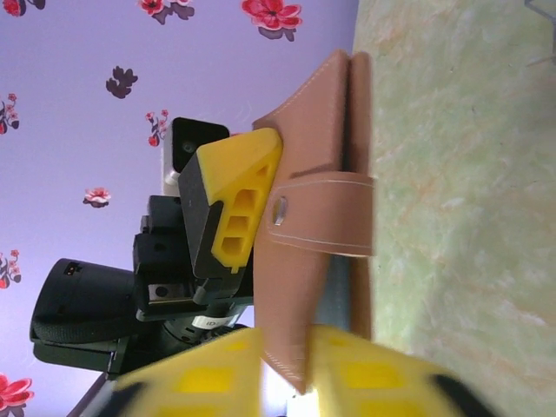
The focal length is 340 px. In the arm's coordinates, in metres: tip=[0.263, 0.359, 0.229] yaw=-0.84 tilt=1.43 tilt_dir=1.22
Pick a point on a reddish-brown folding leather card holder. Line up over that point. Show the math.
Reddish-brown folding leather card holder: at (318, 148)
Spot straight below the gripper: (290, 341)
Error right in the image ≈ 0.029 m
Error up in the image ≈ 0.046 m
Image right, in the arm's axes = (cos(yaw), sin(yaw)) = (cos(-0.84), sin(-0.84)) = (0.667, -0.745)
Image up, in the arm's axes = (-sin(yaw), cos(yaw)) = (0.745, 0.667)
Move = error right × image right + error up × image up = 0.029 × (0.667, -0.745) + 0.046 × (0.745, 0.667) = (0.054, 0.009) m
Target = tip + move = (0.263, 0.359) + (0.054, 0.009) = (0.317, 0.368) m
Length of the move = √(0.054² + 0.009²) = 0.055 m
Lined up to begin with (within 0.02 m)? 0.055 ≥ 0.02, so no
